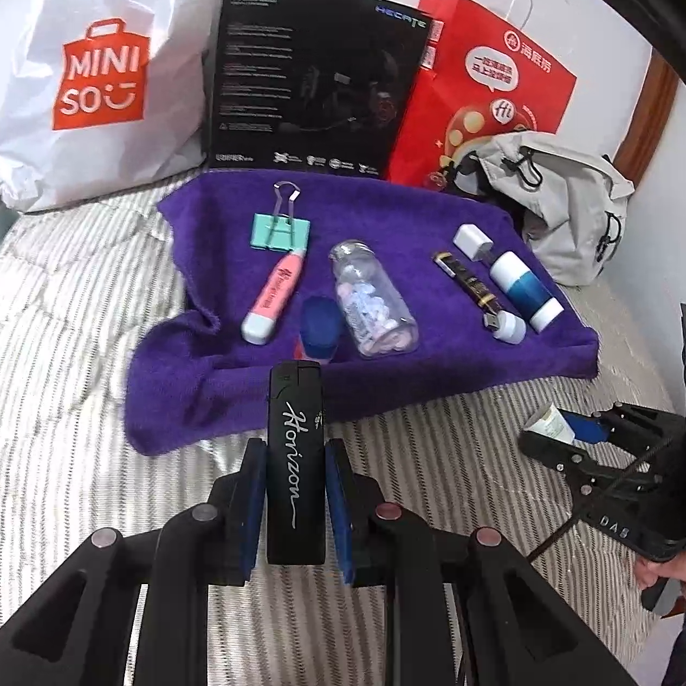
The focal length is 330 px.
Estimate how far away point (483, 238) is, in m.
0.274
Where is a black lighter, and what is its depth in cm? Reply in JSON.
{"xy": [296, 465], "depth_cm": 11.5}
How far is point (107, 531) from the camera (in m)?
0.068
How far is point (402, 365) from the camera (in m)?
0.164
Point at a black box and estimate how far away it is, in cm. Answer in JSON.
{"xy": [316, 80], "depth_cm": 24.7}
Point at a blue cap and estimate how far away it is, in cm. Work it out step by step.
Pixel: (320, 327)
Opposite edges: (299, 328), (343, 329)
Size in the image = sqrt((343 - 299)^2 + (329 - 328)^2) = 44 px
Actual size: about 2.3 cm
Distance = focal length * actual size / size in the image = 330 * 2.3 / 44 = 17.2 cm
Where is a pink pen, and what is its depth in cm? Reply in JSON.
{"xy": [276, 297], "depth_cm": 20.5}
